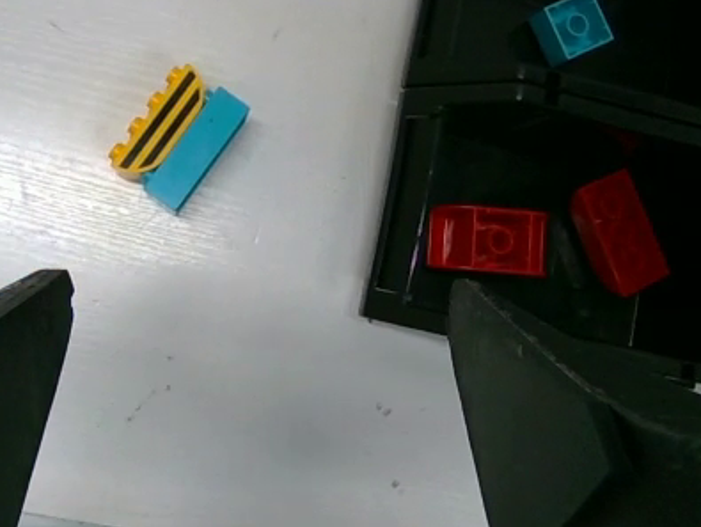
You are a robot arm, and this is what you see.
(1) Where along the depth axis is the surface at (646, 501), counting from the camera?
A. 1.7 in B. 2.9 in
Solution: B. 2.9 in
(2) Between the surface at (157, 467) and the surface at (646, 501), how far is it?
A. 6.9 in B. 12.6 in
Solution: B. 12.6 in
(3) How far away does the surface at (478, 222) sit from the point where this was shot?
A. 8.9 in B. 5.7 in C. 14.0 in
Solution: C. 14.0 in
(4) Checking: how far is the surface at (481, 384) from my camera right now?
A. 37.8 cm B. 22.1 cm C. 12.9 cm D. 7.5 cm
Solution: C. 12.9 cm
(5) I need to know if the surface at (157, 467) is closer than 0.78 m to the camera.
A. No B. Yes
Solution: B. Yes
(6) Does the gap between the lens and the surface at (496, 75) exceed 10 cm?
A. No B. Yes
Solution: B. Yes
